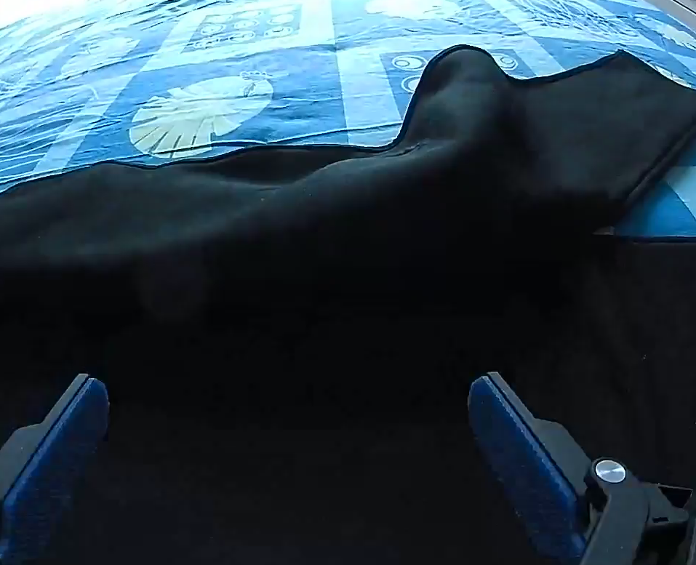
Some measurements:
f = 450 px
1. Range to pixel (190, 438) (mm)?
About 150 millimetres.
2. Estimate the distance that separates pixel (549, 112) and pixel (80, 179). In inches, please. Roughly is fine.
That's roughly 13 inches.
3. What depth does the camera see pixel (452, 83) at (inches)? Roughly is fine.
About 9 inches from the camera.
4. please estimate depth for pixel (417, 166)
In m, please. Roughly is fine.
0.18 metres.
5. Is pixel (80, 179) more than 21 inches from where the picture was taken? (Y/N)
N
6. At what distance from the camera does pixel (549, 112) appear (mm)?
290 millimetres from the camera.
